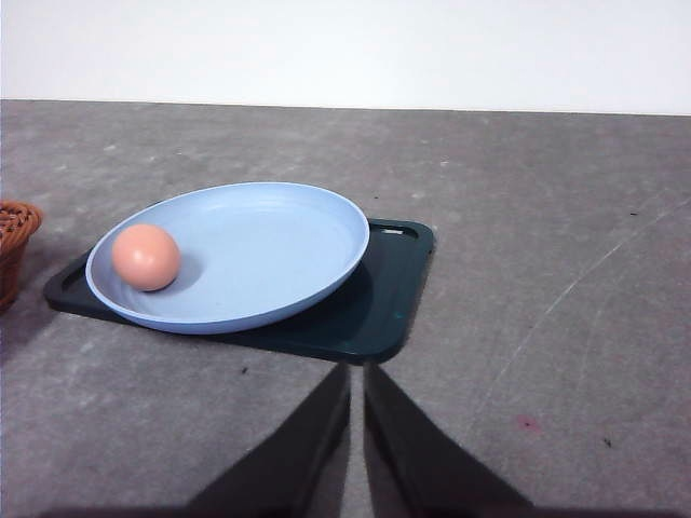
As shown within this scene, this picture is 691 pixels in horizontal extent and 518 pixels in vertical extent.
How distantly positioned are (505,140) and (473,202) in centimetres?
16.7

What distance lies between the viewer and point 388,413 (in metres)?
0.09

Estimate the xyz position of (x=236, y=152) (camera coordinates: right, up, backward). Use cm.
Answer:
(-14.2, 12.7, -58.8)

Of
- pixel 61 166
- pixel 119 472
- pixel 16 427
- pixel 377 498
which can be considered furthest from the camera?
pixel 61 166

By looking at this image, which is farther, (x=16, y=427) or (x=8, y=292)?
(x=8, y=292)

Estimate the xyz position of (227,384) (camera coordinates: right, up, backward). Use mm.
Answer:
(-73, -72, -279)

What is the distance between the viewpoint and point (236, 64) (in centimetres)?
72.2

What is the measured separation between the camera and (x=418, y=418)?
92mm

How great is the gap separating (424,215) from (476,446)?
236mm

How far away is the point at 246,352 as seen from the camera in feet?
0.99

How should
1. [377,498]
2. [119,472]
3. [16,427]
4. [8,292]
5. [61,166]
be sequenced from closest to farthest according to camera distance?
[377,498]
[119,472]
[16,427]
[8,292]
[61,166]

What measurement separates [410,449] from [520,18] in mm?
654

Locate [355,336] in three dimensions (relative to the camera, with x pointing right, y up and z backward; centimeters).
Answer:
(0.1, -4.8, -30.0)

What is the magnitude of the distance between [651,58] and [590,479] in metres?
0.57

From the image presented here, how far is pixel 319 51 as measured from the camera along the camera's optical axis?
0.69 m

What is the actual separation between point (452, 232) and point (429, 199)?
0.210 ft

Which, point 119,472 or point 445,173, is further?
point 445,173

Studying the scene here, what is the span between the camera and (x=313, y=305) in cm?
32.7

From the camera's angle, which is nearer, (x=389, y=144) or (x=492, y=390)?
(x=492, y=390)

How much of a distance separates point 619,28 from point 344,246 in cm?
47.6

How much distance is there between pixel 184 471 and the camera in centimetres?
23.4

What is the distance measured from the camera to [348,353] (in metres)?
0.28

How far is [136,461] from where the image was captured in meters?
0.24
